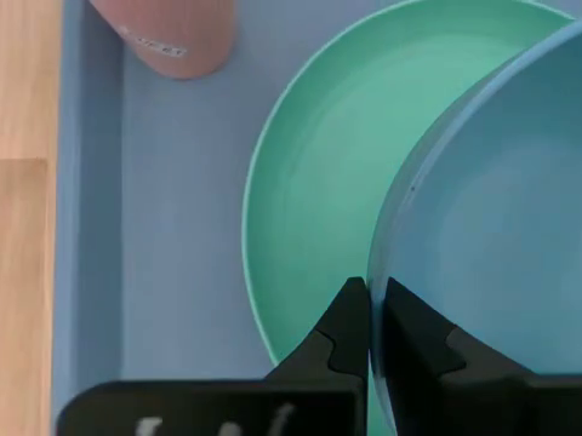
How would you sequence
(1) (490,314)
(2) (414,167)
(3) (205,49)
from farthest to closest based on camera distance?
(3) (205,49) → (1) (490,314) → (2) (414,167)

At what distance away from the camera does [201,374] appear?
0.18m

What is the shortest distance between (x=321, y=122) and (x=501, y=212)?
0.315ft

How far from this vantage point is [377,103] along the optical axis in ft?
0.64

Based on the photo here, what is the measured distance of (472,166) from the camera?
0.11m

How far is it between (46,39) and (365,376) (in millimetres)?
221

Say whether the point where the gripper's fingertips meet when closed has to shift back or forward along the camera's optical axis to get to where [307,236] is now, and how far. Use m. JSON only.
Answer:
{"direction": "forward", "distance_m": 0.082}

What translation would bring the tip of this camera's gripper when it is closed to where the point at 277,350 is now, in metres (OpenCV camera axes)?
(-0.027, 0.034, 0.054)

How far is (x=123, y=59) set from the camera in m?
0.20

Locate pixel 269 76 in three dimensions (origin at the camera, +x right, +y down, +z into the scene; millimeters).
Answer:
(-10, -72, 203)

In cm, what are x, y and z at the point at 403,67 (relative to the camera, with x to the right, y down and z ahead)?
(5.8, -7.8, 19.8)

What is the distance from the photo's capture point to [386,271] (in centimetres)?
8.8

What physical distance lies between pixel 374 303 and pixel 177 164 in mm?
138

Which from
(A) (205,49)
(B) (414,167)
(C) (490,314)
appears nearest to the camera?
(B) (414,167)

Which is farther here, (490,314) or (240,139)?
(240,139)

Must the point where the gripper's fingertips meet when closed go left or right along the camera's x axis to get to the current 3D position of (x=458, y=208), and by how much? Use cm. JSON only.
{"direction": "right", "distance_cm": 3.1}

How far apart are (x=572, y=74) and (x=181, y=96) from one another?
16.6 centimetres

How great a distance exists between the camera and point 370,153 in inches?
7.67

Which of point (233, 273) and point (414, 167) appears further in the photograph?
point (233, 273)

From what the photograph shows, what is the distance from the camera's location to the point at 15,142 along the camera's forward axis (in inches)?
7.65

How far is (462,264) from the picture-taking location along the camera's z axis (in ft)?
0.41

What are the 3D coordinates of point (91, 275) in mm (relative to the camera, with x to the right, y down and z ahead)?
(-88, 26, 183)

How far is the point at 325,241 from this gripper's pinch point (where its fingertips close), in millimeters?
85

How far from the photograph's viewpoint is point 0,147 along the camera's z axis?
7.63 inches

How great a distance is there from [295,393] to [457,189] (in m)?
0.10

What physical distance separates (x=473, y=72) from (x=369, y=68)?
0.06m

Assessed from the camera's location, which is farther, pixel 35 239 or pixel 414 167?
pixel 35 239
